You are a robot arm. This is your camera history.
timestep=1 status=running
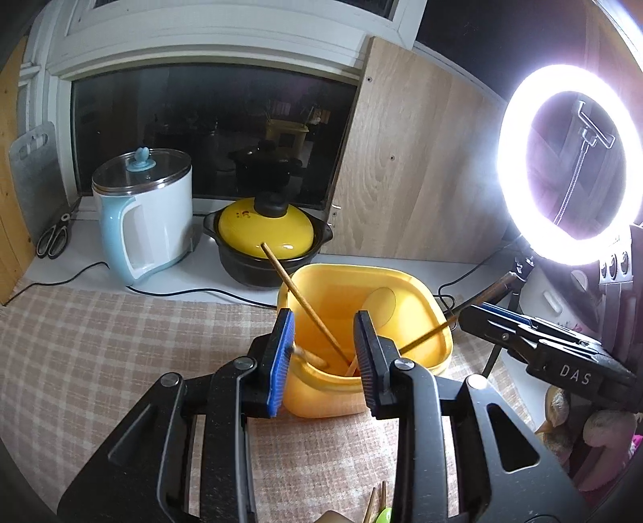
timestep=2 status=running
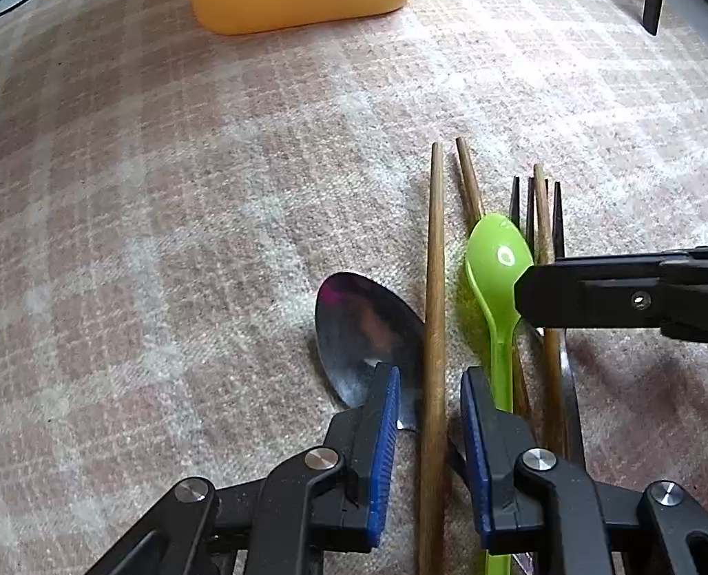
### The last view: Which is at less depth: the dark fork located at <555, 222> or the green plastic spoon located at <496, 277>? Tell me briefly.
The green plastic spoon, it seems.

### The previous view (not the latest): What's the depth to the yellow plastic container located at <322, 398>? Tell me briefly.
It's 171 mm away.

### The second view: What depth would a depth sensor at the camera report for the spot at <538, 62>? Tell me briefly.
Close to 187 mm.

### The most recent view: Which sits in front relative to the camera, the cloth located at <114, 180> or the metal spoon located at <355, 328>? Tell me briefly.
The metal spoon is closer.

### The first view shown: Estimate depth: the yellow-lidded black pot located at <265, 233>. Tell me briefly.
Roughly 316 mm.

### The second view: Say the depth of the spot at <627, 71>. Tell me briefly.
It's 196 mm away.

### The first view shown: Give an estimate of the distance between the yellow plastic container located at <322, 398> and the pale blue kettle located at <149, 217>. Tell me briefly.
Close to 290 mm.

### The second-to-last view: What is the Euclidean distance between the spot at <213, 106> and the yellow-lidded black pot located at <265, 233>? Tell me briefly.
My estimate is 280 mm.

